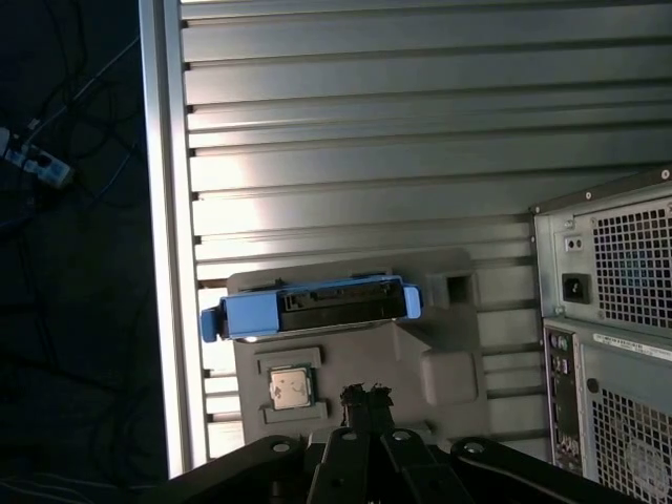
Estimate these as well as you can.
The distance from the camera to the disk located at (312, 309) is 0.219m.
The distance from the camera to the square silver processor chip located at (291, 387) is 0.350m.
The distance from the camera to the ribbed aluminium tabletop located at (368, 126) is 0.377m.
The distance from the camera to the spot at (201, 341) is 0.371m.
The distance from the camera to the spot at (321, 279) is 0.367m.
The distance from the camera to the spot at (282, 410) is 0.352m.
